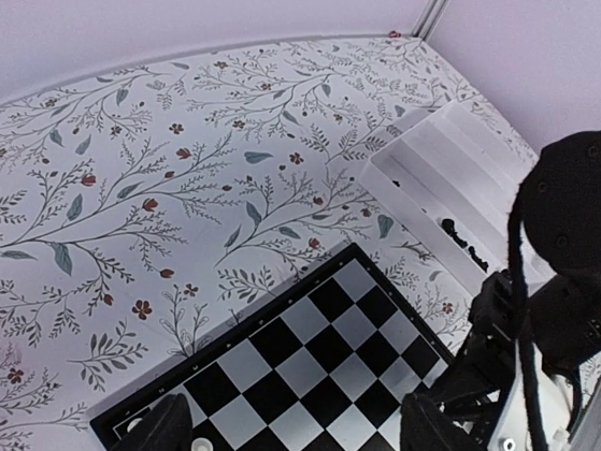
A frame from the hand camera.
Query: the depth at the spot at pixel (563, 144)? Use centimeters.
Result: 12.2
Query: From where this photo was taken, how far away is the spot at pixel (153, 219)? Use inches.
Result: 12.9
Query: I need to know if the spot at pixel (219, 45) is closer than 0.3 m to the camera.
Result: No.
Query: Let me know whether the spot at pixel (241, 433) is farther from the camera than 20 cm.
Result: Yes.
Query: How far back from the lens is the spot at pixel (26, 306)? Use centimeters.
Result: 24.8
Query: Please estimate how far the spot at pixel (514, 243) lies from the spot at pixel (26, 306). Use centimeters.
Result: 34.8
